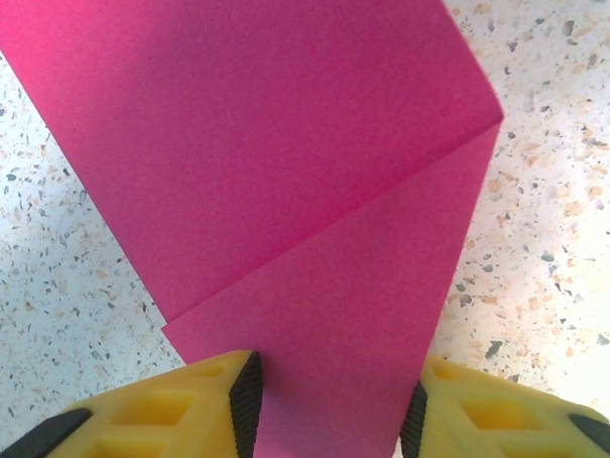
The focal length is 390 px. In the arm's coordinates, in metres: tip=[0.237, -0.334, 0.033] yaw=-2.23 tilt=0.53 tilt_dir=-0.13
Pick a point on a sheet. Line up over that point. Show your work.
Sheet: at (282, 166)
Going straight down, the gripper lands at: (327, 370)
Offset right in the picture ~ -0.008 m
Offset up in the picture ~ 0.047 m
Picture right, in the arm's axes = (cos(yaw), sin(yaw)) = (cos(-2.23), sin(-2.23)) = (-0.612, -0.790)
Picture up, in the arm's axes = (-sin(yaw), cos(yaw)) = (0.790, -0.612)
Move = offset right * picture right + offset up * picture up = -0.008 * (-0.612, -0.790) + 0.047 * (0.790, -0.612) = (0.042, -0.022) m
New position = tip + move = (0.237, -0.334) + (0.042, -0.022) = (0.279, -0.356) m
Length of the move = sqrt(0.042**2 + (-0.022)**2) = 0.047 m
Already lined up (within 0.02 m)? 0.047 >= 0.02, so no
